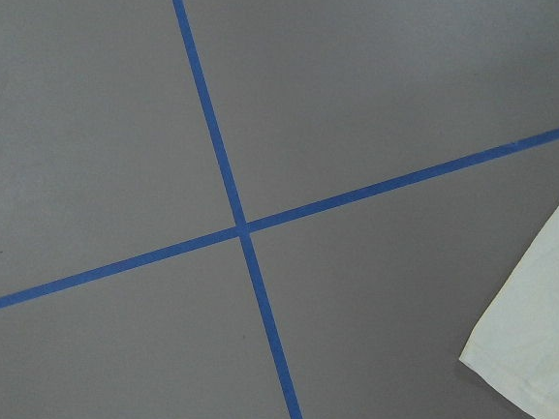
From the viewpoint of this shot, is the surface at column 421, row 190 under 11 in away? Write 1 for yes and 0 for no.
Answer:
0
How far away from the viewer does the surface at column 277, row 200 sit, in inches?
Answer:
16.6 in
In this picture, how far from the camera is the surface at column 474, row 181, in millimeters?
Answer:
416 mm
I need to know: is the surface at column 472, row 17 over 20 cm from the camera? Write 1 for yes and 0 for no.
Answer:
1
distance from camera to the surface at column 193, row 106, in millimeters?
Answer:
443 mm
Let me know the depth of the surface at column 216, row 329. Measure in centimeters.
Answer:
40.2 cm
